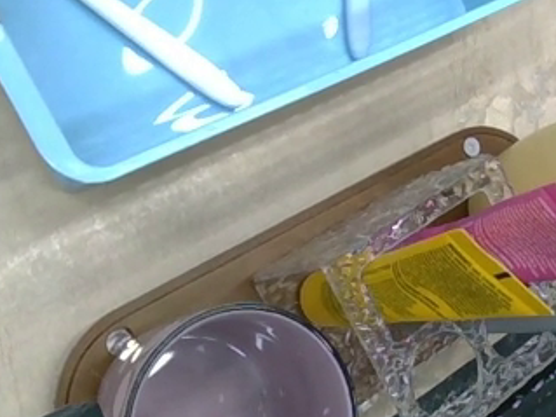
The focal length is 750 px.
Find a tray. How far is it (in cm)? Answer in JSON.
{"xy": [213, 285], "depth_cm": 35.9}
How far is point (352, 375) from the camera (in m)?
0.322
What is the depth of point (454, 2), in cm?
46.0
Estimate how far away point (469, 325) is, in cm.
32.9
